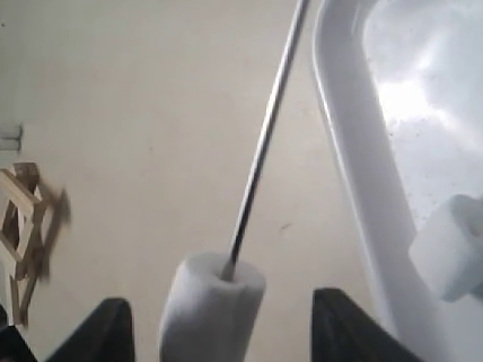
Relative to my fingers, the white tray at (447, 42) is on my right.
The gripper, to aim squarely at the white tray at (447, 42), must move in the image up.
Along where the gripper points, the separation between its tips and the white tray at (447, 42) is 8.3 centimeters.
